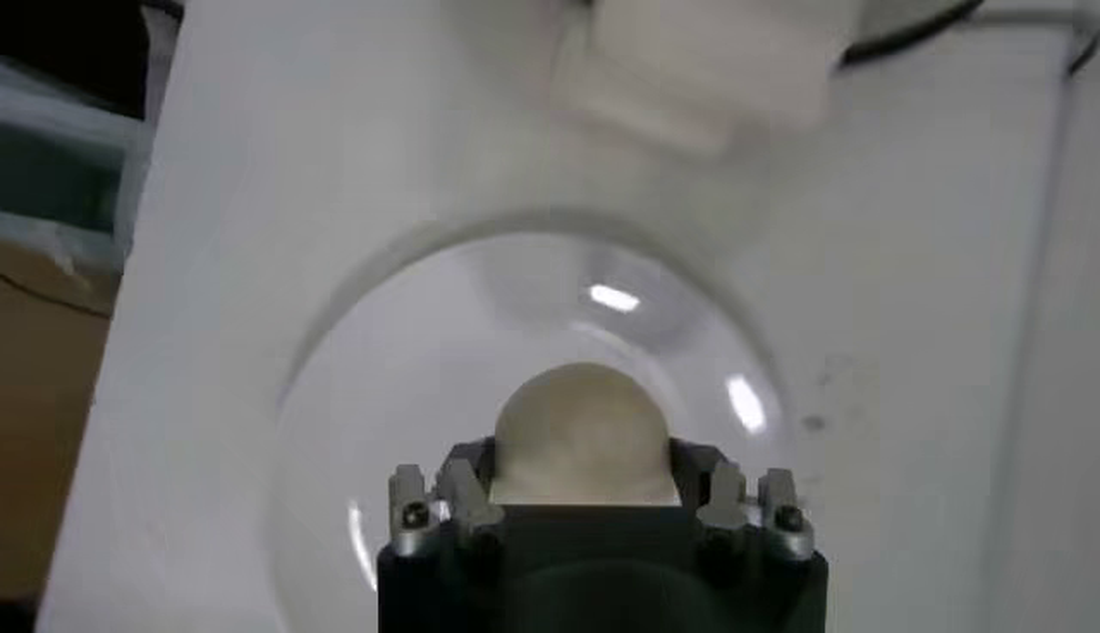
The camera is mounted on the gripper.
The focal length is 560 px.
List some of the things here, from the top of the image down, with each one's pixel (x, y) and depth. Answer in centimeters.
black cable: [875, 49]; 38.3 cm
white plastic box: [684, 74]; 17.1 cm
white plate: [425, 363]; 33.9 cm

